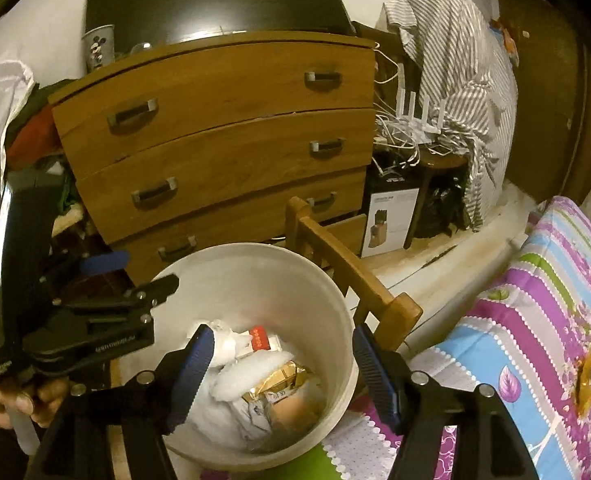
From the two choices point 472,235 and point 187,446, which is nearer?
point 187,446

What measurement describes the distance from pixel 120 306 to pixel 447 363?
308 mm

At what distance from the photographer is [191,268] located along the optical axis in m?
0.30

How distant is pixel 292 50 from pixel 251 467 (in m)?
0.68

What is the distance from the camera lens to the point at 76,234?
18.60 inches

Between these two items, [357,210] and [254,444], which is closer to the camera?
[254,444]

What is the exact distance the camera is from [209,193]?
56.7 centimetres

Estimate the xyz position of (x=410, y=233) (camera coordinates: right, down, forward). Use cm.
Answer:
(49.3, -3.8, 100.4)

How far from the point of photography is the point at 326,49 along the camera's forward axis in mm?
477

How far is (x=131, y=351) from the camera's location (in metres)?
0.11

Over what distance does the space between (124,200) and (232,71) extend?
0.36 m

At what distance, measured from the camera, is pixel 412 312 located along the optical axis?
223mm

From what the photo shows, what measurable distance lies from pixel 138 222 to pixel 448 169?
1087 millimetres

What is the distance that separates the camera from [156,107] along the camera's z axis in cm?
39.6

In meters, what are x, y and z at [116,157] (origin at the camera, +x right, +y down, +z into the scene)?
(-0.366, -0.183, 0.405)

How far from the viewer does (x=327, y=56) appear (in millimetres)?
490

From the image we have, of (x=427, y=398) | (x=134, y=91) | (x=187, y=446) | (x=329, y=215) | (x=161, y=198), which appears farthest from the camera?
(x=329, y=215)

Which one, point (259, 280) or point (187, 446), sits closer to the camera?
point (187, 446)

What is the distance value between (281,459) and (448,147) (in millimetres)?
1185

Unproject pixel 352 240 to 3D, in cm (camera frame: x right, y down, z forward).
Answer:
(21.1, 0.0, 92.0)

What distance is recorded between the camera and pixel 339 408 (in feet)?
0.54

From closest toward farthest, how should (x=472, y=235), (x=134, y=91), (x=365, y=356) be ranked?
(x=365, y=356)
(x=134, y=91)
(x=472, y=235)

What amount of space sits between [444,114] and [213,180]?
1.01 metres
